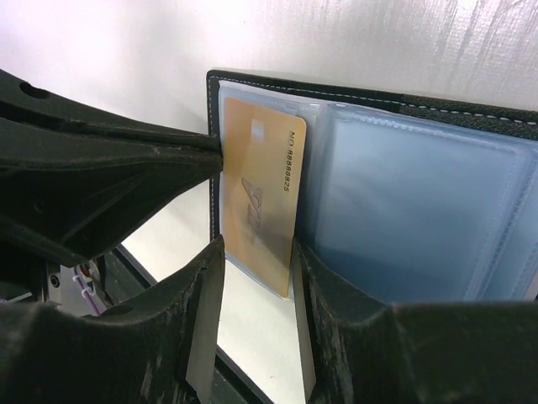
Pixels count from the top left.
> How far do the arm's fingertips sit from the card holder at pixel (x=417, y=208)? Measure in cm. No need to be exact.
The gap is 7 cm.
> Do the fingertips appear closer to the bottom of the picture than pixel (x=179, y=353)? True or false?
False.
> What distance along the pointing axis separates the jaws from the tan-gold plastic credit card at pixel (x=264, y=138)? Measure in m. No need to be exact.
About 0.03 m, forward only.
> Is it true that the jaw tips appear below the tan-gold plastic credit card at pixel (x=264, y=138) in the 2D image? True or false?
True.
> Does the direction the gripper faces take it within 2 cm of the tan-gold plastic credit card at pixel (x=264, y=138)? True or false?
false
